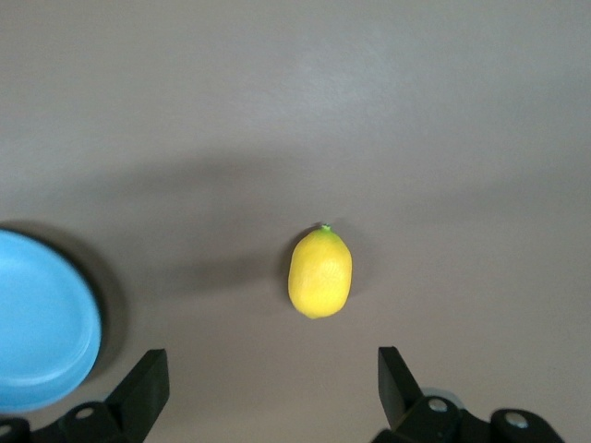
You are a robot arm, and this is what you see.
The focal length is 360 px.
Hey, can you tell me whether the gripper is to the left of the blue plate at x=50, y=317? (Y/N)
N

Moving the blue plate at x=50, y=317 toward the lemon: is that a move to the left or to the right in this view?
Right

